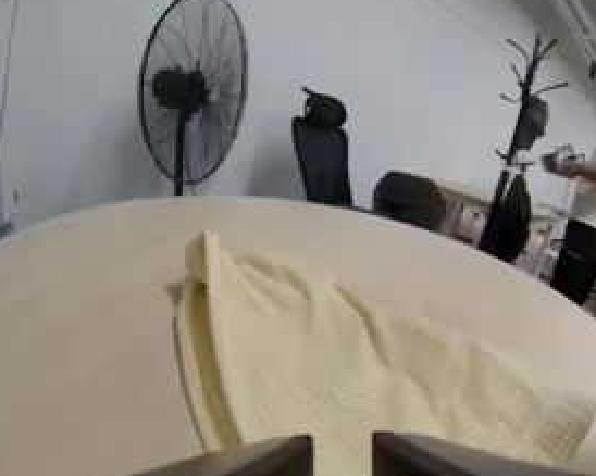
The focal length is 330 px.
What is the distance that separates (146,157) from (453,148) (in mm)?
2350

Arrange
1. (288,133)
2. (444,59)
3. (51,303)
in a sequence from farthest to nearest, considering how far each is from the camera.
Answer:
(444,59)
(288,133)
(51,303)

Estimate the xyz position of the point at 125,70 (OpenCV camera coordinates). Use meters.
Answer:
(-0.777, -0.759, 1.342)

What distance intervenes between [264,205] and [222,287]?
50.8 cm

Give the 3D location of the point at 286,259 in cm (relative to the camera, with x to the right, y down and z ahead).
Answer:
(-1.3, 2.4, 36.5)

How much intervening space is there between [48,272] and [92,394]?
220 millimetres

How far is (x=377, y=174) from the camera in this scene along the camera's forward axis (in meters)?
2.308

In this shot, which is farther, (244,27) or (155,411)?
(244,27)

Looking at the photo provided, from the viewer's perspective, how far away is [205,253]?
0.309 metres

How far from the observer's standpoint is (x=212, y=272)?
29.6cm

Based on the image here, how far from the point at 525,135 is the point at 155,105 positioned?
1.714 metres

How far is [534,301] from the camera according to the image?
463 mm

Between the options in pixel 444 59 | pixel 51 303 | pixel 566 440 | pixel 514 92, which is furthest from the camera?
pixel 514 92

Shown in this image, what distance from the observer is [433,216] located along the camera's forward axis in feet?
5.540

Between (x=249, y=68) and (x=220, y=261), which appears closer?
(x=220, y=261)

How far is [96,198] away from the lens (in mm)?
1453

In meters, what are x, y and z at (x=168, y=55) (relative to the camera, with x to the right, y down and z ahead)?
(-0.462, -0.651, 1.079)

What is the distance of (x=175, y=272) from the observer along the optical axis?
38.0cm

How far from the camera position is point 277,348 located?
257mm

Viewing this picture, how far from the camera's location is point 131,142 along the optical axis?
1.462m

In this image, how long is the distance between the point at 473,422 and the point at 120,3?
1804 millimetres

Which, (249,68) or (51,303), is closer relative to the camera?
(51,303)

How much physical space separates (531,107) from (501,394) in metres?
1.733
